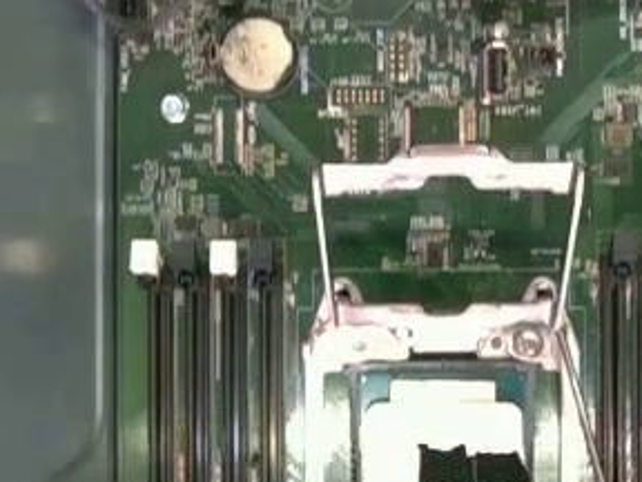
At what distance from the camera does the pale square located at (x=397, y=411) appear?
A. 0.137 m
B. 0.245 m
B

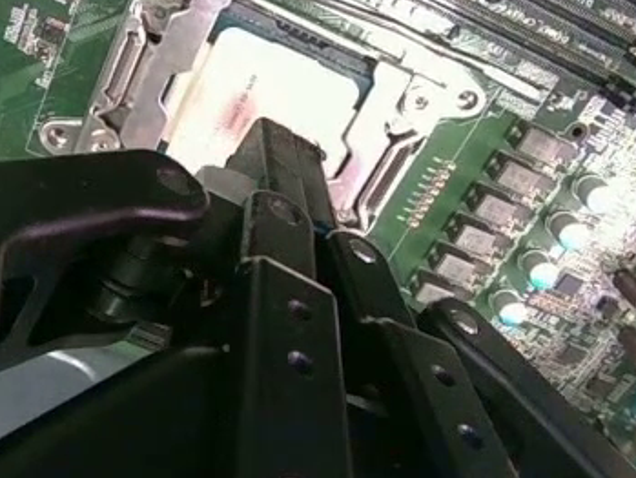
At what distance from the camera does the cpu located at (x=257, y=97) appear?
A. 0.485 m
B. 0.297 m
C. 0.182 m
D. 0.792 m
C

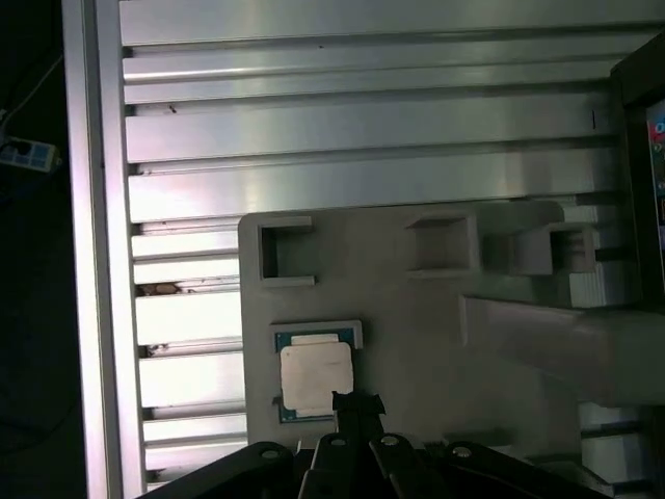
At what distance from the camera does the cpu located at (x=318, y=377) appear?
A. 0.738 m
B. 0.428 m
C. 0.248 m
C

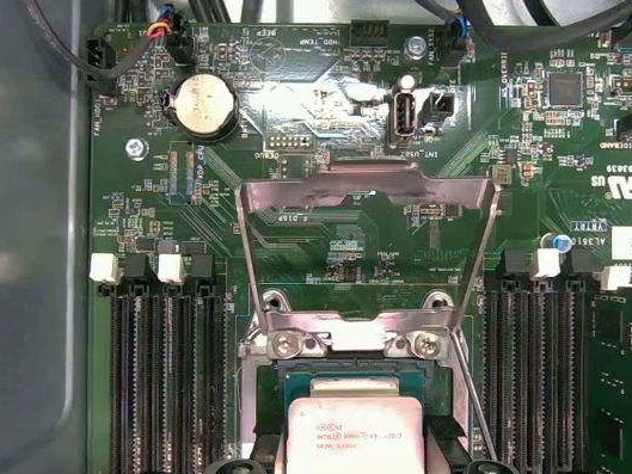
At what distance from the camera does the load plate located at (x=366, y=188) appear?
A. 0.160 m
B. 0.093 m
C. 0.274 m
A

